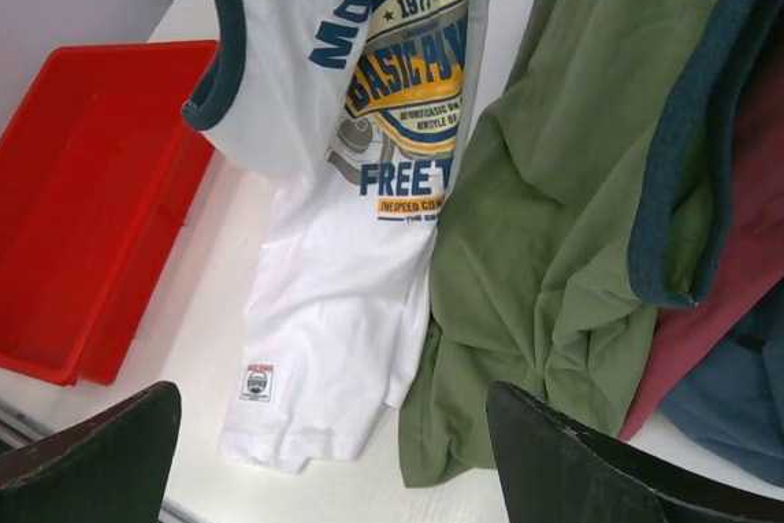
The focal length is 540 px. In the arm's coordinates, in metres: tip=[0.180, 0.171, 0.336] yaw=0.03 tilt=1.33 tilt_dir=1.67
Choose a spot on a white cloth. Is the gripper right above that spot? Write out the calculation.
White cloth: pixel (363, 170)
Where the gripper would land: (458, 511)
Error right in the picture ≈ -0.042 m
Error up in the picture ≈ 0.262 m
Picture right, in the arm's axes = (cos(yaw), sin(yaw)) = (cos(0.03), sin(0.03)) = (1.000, 0.030)
Picture up, in the arm's axes = (-sin(yaw), cos(yaw)) = (-0.030, 1.000)
Move = error right × picture right + error up × picture up = -0.042 × (1.000, 0.030) + 0.262 × (-0.030, 1.000) = (-0.050, 0.261) m
Target = tip + move = (0.180, 0.171) + (-0.050, 0.261) = (0.130, 0.432) m
Distance to move = √((-0.050)² + 0.261²) = 0.266 m
Lined up (within 0.02 m)? 0.266 ≥ 0.02, so no
